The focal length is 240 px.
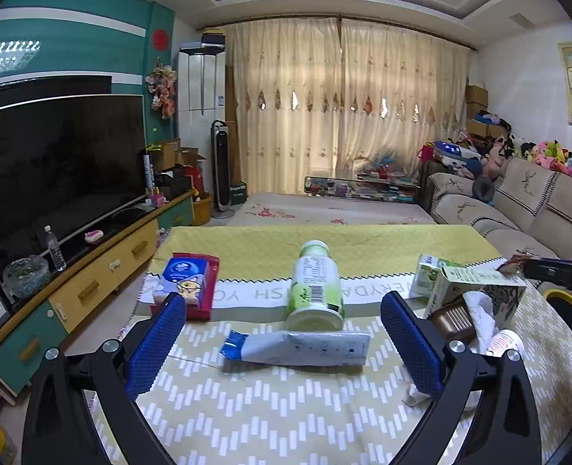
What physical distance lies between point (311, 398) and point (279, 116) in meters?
2.828

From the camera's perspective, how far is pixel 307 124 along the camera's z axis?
2612 millimetres

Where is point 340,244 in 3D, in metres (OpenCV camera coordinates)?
(0.085, 0.019, 0.368)

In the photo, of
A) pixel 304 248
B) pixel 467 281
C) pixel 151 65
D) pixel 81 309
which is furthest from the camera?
pixel 151 65

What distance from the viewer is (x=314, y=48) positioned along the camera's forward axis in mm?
2157

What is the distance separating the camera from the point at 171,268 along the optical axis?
10.47 inches

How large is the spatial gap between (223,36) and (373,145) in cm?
212.9

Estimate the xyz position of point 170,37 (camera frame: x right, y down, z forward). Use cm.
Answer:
(-123.8, -211.9, 172.3)

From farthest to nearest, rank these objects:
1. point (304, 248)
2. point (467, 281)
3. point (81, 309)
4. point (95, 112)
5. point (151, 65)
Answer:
point (151, 65), point (95, 112), point (81, 309), point (304, 248), point (467, 281)

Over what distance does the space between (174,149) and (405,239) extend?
2.023 m

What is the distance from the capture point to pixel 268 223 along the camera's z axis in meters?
1.831

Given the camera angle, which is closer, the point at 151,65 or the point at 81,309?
the point at 81,309

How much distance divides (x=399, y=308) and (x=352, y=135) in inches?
113.74

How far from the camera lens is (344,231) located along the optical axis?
0.389 meters

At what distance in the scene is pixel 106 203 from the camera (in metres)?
1.331

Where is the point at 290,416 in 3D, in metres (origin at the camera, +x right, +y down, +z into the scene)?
(0.005, 0.141, 0.144)

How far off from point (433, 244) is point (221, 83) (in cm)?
255.1

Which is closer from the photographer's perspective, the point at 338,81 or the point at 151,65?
the point at 151,65

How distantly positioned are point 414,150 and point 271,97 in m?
1.817

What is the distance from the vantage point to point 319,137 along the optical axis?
8.833 ft

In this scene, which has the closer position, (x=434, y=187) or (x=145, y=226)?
(x=145, y=226)

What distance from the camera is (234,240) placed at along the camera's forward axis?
0.365 metres

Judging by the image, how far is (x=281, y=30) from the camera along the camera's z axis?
2.078m
